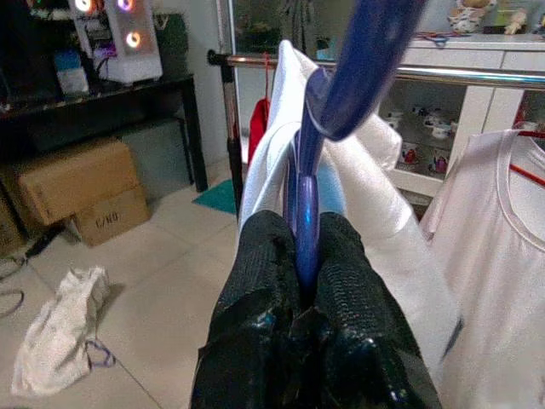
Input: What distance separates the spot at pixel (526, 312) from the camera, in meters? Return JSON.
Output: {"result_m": 0.491}
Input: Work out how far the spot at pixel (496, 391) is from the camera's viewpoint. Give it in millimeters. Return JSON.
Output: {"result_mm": 577}
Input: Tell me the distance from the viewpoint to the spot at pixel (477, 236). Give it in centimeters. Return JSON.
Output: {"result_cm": 56.9}
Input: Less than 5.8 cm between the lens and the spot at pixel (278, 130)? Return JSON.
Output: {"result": false}
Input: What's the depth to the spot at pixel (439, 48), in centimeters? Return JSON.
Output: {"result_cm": 92.1}
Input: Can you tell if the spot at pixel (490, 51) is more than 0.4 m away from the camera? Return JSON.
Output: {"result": true}
